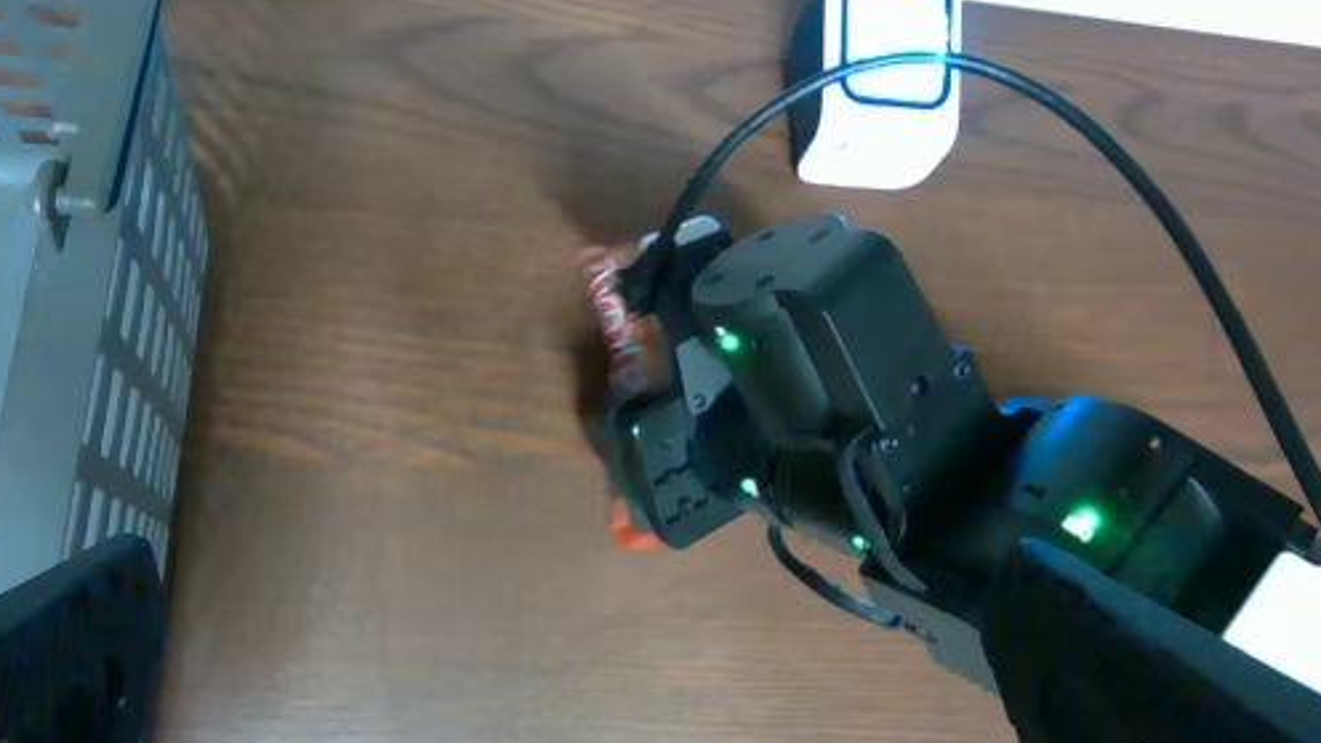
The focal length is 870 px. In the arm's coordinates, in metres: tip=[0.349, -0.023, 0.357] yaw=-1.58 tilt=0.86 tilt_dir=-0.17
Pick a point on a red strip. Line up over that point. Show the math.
Red strip: pixel (616, 342)
Going straight down, the gripper lands at: (421, 624)
Offset right in the image ≈ 0.079 m
Offset up in the image ≈ 0.126 m
Image right, in the arm's axes = (cos(yaw), sin(yaw)) = (cos(-1.58), sin(-1.58)) = (-0.009, -1.000)
Image up, in the arm's axes = (-sin(yaw), cos(yaw)) = (1.000, -0.009)
Move = offset right × image right + offset up × image up = 0.079 × (-0.009, -1.000) + 0.126 × (1.000, -0.009) = (0.125, -0.080) m
Target = tip + move = (0.349, -0.023) + (0.125, -0.080) = (0.474, -0.103) m
Distance to move = √(0.125² + (-0.080)²) = 0.148 m
Lined up before moving (within 0.02 m)? 0.148 ≥ 0.02, so no
